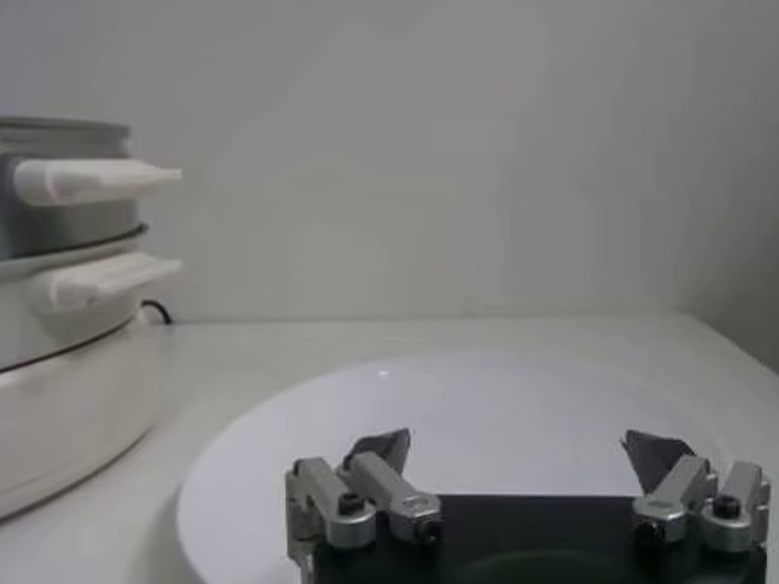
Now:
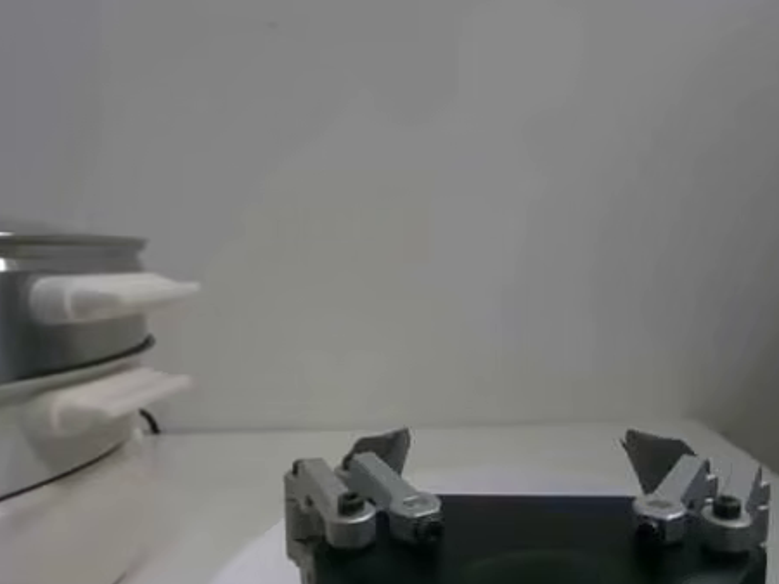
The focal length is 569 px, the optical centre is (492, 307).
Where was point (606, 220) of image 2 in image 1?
[602, 107]
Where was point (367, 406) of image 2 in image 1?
[366, 296]
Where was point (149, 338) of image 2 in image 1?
[143, 224]
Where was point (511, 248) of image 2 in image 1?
[504, 137]
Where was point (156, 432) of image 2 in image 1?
[168, 322]
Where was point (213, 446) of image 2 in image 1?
[221, 333]
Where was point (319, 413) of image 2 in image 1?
[320, 303]
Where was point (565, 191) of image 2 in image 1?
[559, 76]
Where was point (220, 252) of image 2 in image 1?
[212, 144]
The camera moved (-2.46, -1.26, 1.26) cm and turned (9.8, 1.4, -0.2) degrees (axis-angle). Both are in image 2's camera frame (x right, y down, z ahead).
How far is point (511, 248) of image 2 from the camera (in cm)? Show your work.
Match in image 1: (504, 137)
Lens distortion: small
Without the rotation = (504, 137) rotated by (-9.8, -1.4, 0.2) degrees = (490, 239)
Parallax in x = 490 − 511 = -21 px
Pixels from centre = 490 − 492 = -2 px
Depth = (focal length × move right − pixels from centre × move ahead) ÷ parallax = (569 × (-2.46) − (-2) × 1.26) ÷ (-21) = (-1399.74 − (-2.52)) ÷ (-21) = -1397.22 ÷ (-21) = 66.5 cm
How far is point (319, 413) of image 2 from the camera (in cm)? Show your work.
Match in image 1: (320, 303)
Lens distortion: small
Without the rotation = (320, 303) rotated by (-9.8, -1.4, 0.2) degrees = (302, 401)
Parallax in x = 302 − 319 = -17 px
Pixels from centre = 302 − 492 = -190 px
Depth = (focal length × move right − pixels from centre × move ahead) ÷ parallax = (569 × (-2.46) − (-190) × 1.26) ÷ (-17) = (-1399.74 − (-239.4)) ÷ (-17) = -1160.34 ÷ (-17) = 68.3 cm
